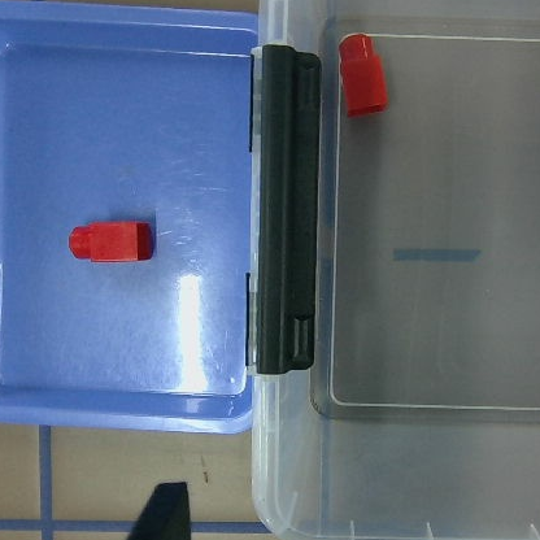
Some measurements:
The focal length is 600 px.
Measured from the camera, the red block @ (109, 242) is 46.8 cm away.
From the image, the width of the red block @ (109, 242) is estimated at 3.0 cm.
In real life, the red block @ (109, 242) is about 6.3 cm long.
